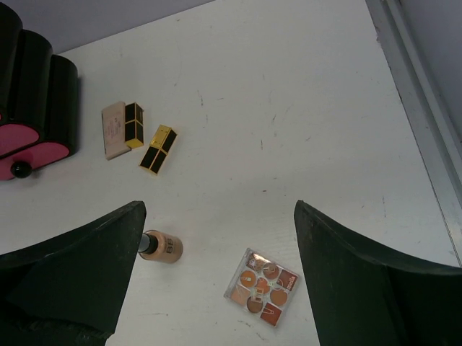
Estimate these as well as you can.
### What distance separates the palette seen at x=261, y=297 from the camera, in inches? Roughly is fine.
I'd say 13 inches.

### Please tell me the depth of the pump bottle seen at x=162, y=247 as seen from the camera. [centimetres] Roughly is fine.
Approximately 33 centimetres.

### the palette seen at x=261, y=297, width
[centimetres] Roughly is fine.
Something like 7 centimetres.

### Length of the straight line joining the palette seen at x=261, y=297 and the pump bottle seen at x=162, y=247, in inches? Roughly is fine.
Just about 5 inches.

